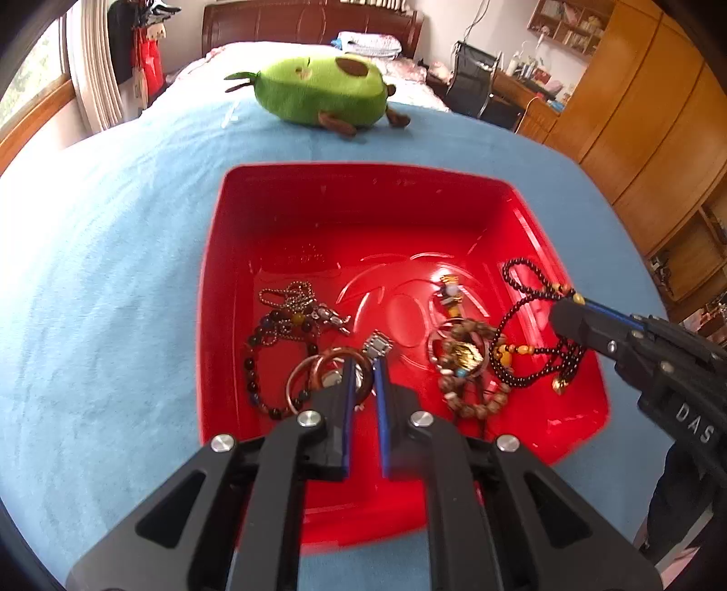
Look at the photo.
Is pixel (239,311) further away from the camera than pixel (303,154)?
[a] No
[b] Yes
[a]
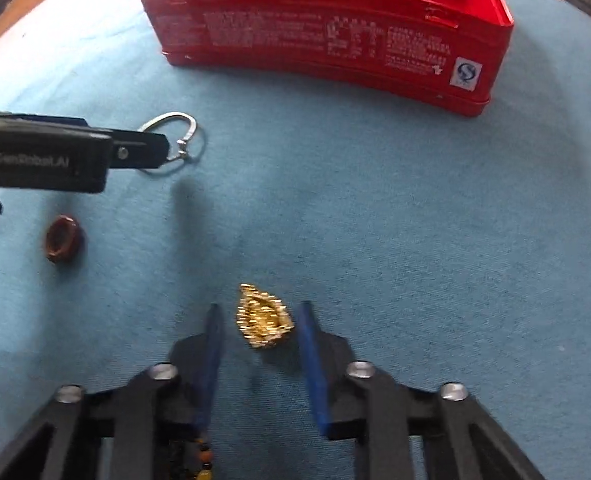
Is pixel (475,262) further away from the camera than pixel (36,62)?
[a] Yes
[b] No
[b]
